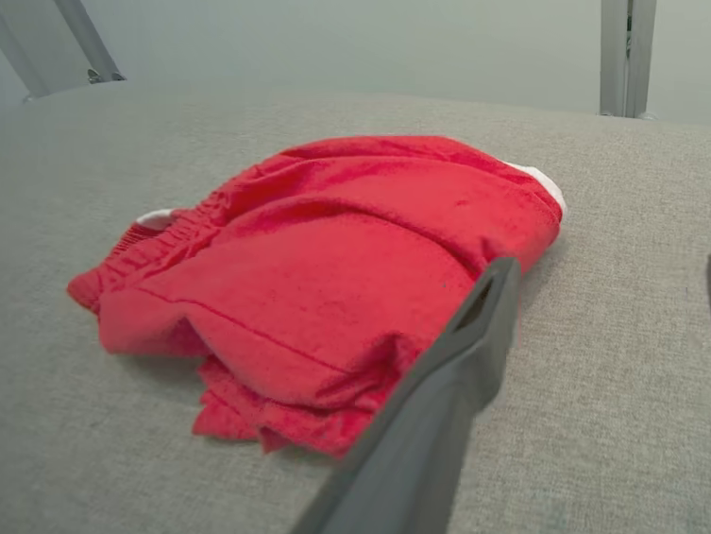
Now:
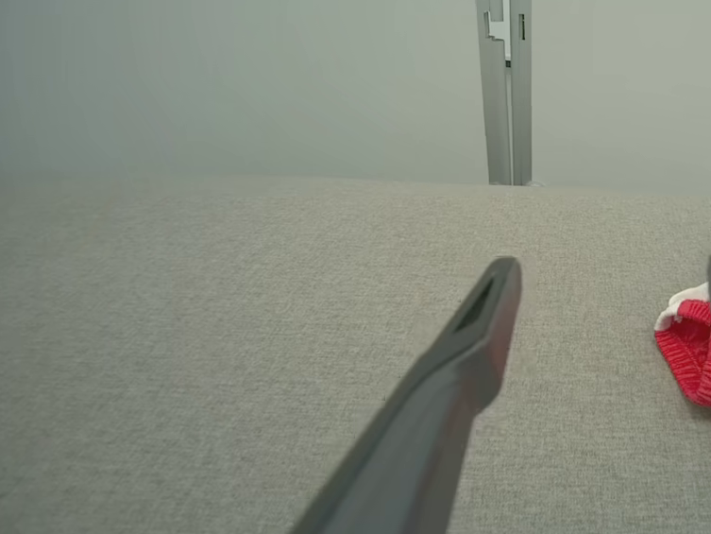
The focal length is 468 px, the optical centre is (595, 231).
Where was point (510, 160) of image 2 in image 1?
[624, 85]
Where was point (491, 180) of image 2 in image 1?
[602, 108]
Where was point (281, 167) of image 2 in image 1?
[396, 84]
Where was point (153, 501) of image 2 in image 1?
[233, 454]
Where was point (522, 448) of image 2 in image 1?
[637, 458]
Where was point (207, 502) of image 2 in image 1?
[286, 465]
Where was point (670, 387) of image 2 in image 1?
out of view
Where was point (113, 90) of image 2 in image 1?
[244, 0]
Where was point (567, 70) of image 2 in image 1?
out of view
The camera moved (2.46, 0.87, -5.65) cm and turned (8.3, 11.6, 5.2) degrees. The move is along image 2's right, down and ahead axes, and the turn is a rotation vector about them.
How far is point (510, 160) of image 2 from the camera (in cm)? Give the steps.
Same point in image 1: (624, 85)
Lens distortion: small
Corrected for the turn = (624, 85) rotated by (-8.3, -11.6, -5.2) degrees = (519, 158)
Parallax in x = 519 − 510 = 9 px, too small to triangulate
Depth by eye ≈ 78.2 cm
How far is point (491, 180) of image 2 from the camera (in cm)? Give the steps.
Same point in image 1: (602, 108)
Lens distortion: small
Corrected for the turn = (602, 108) rotated by (-8.3, -11.6, -5.2) degrees = (499, 181)
Parallax in x = 499 − 491 = 8 px, too small to triangulate
Depth by eye ≈ 79.2 cm
